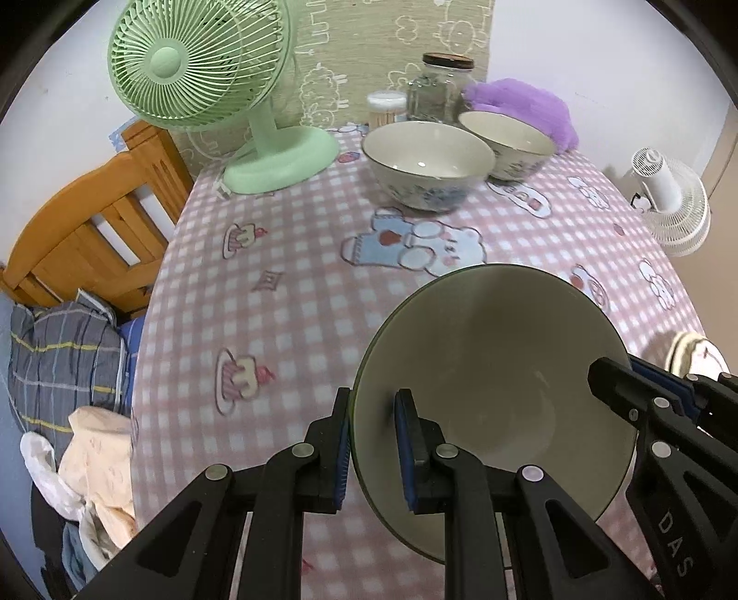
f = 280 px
Relative to the camera, is the large pale green bowl at (489, 369) farther off than the point at (353, 109)? Nope.
How far into the scene is the point at (533, 431), counting from the camera? Report lengths in mm. 121 mm.
Depth-wise, which is further back, the point at (192, 411) or the point at (441, 555)? The point at (192, 411).
In this picture, how far from the camera is the point at (427, 237)? Report lengths in mm. 258 mm.
Compared with the point at (394, 370), is the point at (372, 234) closer to the camera? Nope.
